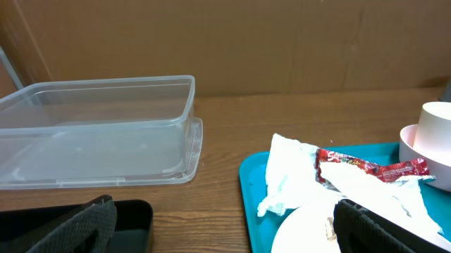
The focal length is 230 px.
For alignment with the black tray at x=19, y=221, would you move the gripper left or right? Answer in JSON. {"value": "left"}
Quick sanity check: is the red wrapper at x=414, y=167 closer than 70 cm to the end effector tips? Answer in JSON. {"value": true}
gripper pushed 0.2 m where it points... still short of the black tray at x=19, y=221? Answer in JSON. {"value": false}
